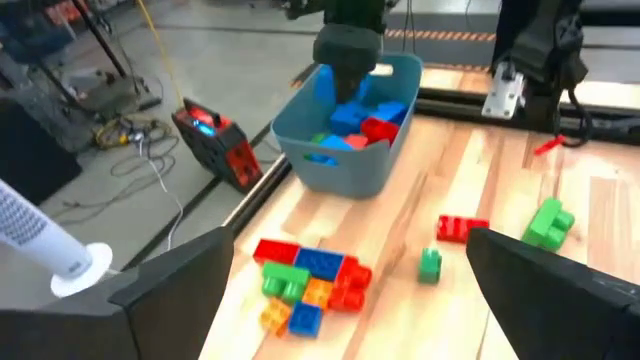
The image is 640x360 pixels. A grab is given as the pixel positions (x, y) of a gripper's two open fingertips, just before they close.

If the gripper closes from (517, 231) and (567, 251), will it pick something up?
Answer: Yes

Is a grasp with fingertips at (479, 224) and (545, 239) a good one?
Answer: No

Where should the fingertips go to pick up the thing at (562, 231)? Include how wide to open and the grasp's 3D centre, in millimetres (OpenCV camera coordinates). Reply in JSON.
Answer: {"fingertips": [[522, 219], [574, 242]], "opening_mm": 61, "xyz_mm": [290, 61, 414]}

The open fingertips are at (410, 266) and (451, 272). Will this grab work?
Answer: Yes

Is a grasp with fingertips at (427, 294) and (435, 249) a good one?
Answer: Yes

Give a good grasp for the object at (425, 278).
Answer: [[412, 267], [449, 274]]

